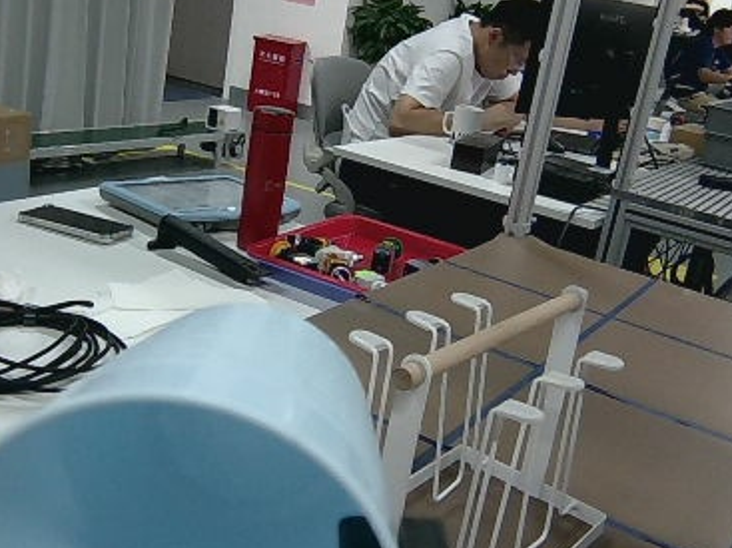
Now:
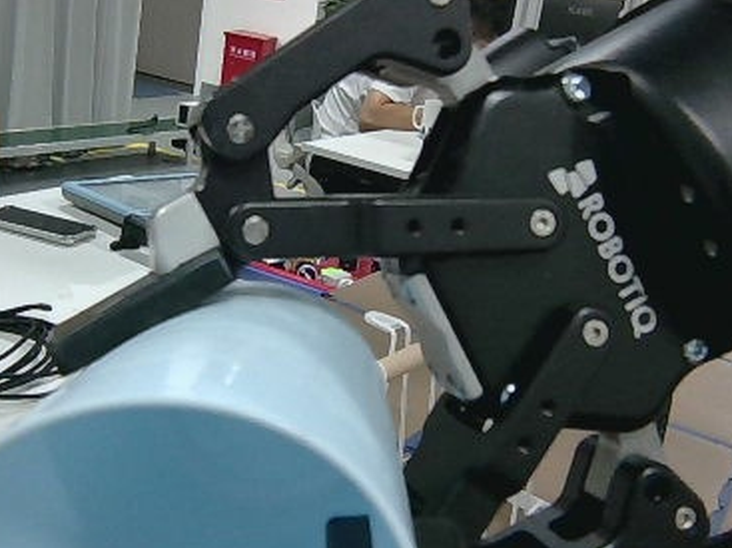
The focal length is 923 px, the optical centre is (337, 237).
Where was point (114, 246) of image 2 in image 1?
[151, 245]
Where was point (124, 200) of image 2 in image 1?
[160, 200]
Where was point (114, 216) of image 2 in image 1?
[151, 216]
